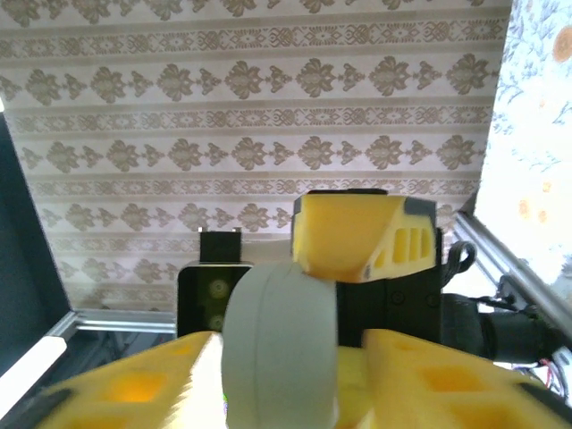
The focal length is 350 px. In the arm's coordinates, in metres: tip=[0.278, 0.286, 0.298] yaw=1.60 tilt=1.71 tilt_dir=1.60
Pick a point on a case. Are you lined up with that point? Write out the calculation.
Case: at (281, 349)
Going straight down, the gripper lands: right of the image
Gap right in the image ≈ -0.009 m
Gap up in the image ≈ -0.009 m
Image right, in the arm's axes = (cos(yaw), sin(yaw)) = (cos(1.60), sin(1.60)) = (-0.029, 1.000)
Image up, in the arm's axes = (-sin(yaw), cos(yaw)) = (-1.000, -0.029)
Move = gap right × image right + gap up × image up = -0.009 × (-0.029, 1.000) + (-0.009) × (-1.000, -0.029) = (0.009, -0.009) m
New position = tip + move = (0.278, 0.286) + (0.009, -0.009) = (0.287, 0.277) m
Distance to move = √(0.009² + (-0.009)²) = 0.013 m
Lined up (within 0.02 m)? 0.013 < 0.02, so yes
